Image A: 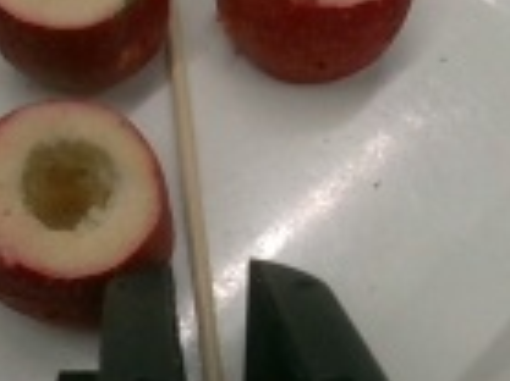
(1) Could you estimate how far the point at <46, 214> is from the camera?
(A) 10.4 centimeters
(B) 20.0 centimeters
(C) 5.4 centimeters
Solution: A
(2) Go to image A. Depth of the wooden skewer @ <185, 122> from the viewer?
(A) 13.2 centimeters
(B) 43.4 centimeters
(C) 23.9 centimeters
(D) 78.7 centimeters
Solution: A
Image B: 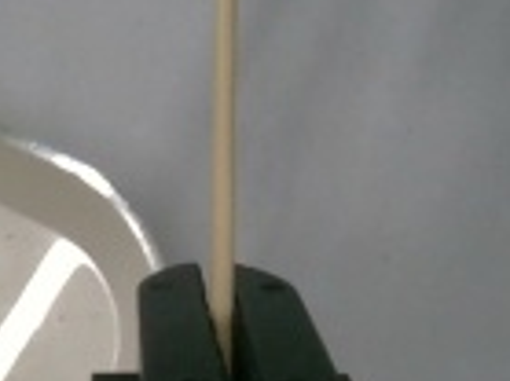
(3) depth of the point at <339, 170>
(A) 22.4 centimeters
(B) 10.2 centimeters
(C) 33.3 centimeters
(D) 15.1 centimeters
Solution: D
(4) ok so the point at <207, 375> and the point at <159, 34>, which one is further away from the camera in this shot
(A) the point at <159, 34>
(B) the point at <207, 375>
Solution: A
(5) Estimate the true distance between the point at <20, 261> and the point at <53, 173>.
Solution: 1.9 centimeters
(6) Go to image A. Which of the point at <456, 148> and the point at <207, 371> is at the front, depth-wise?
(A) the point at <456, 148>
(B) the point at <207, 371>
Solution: B
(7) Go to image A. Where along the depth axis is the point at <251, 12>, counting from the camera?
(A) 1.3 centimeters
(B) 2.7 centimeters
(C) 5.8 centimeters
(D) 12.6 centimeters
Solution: D
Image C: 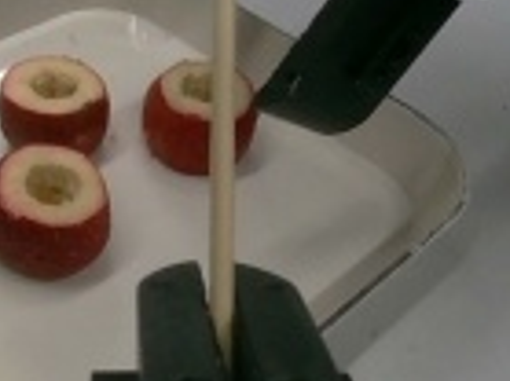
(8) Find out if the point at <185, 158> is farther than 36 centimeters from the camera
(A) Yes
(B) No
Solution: B
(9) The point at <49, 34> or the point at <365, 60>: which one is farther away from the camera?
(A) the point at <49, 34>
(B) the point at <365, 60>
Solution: A
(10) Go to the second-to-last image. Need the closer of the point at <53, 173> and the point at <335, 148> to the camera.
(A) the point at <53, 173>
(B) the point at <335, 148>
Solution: A
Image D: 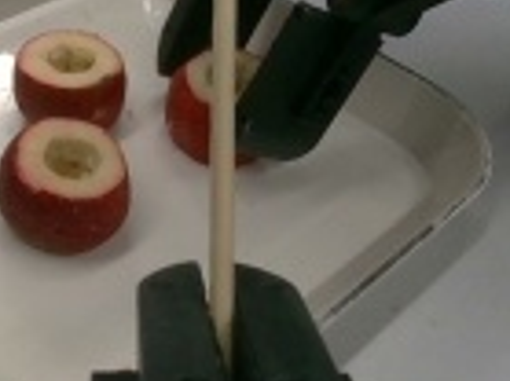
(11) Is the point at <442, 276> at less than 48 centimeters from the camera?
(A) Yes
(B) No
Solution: A
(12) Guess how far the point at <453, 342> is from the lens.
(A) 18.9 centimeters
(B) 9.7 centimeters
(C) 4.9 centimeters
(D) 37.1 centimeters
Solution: A
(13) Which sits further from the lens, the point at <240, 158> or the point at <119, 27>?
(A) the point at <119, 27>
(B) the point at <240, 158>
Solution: A
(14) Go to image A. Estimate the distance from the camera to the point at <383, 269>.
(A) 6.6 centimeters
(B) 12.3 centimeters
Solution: B
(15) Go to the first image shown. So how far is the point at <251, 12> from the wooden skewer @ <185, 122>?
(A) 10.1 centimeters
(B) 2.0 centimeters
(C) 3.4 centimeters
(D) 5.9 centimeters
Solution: B
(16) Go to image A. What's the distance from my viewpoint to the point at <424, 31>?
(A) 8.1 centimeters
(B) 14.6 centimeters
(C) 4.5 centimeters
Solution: B
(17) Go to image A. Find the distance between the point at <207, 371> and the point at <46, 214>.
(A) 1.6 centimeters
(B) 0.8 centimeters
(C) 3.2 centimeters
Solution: C
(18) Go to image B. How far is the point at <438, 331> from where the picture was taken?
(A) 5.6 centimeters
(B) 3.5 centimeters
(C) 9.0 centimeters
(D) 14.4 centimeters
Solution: D
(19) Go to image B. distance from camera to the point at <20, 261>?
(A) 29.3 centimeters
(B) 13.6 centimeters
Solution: B
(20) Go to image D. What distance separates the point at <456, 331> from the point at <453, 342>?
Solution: 0.4 centimeters
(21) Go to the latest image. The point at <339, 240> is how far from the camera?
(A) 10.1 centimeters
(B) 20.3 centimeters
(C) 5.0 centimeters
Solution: B
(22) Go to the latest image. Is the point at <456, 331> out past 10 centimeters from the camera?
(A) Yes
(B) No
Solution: A
